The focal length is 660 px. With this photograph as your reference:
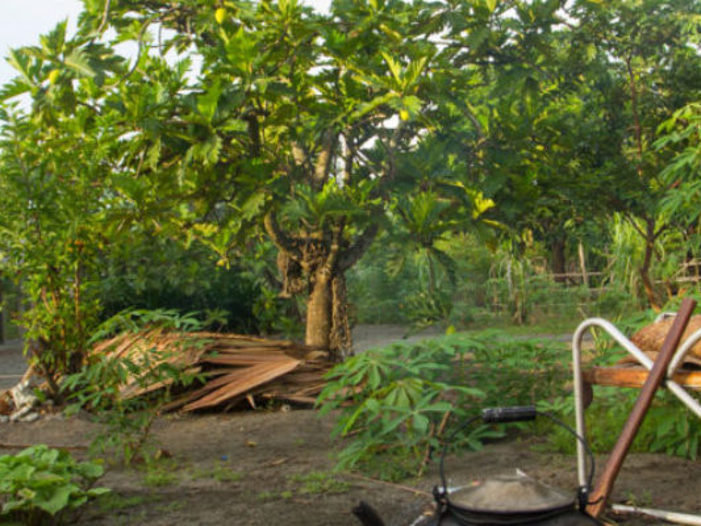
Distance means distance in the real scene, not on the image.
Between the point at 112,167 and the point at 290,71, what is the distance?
1.47m

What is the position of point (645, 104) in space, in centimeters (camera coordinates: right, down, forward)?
(248, -134, 555)

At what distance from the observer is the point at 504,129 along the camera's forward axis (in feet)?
15.5

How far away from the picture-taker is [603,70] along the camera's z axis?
5147 millimetres

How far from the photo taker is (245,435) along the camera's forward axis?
423 centimetres

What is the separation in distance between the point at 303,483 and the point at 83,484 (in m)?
0.94

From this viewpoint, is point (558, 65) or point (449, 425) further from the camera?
point (558, 65)

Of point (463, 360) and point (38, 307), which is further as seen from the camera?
point (38, 307)

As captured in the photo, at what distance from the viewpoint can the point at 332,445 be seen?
3859 mm

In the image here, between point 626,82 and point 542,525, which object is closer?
point 542,525

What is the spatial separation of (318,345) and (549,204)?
2.17 meters

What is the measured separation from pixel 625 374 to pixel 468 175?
2.78 m

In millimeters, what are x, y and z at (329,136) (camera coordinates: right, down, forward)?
(-165, -998, 5227)

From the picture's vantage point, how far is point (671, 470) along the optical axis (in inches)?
118

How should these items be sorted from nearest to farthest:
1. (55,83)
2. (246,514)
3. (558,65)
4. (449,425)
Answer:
(246,514) → (449,425) → (55,83) → (558,65)

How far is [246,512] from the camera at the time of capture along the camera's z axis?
8.72ft

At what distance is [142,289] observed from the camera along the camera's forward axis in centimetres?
680

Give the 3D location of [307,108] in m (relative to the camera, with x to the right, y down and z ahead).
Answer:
(-0.29, -1.04, 4.49)

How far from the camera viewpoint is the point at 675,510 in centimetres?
248

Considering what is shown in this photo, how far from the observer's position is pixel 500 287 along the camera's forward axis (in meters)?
14.1

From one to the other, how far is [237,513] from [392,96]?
2.38 metres

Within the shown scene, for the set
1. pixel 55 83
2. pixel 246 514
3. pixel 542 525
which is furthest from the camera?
pixel 55 83

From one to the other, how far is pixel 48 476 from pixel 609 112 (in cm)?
521
